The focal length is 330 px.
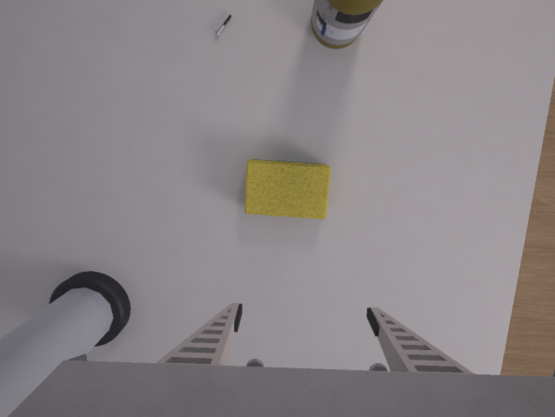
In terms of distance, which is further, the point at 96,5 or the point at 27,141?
the point at 27,141

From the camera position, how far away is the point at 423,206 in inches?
14.64

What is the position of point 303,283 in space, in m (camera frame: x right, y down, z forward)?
(0.030, 0.089, 0.395)

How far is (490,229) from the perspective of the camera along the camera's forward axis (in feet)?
1.230

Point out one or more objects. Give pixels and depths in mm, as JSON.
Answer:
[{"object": "bolt", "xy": [223, 25], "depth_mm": 337}, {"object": "sponge", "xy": [287, 188], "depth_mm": 344}]

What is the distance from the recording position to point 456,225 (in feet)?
1.231

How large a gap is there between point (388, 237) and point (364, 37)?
215 millimetres

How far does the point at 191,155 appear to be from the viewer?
1.209 feet

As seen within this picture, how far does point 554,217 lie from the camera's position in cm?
109.1

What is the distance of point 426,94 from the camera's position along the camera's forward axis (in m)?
0.348

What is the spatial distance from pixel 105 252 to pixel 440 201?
39.1cm

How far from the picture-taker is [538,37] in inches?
13.16

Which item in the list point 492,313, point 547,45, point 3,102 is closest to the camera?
point 547,45

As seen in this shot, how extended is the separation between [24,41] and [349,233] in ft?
1.326

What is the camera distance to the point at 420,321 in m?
0.400

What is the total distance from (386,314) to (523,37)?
0.355 meters

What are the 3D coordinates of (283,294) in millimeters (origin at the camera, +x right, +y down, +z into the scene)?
(7, 102, 398)

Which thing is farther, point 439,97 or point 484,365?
point 484,365
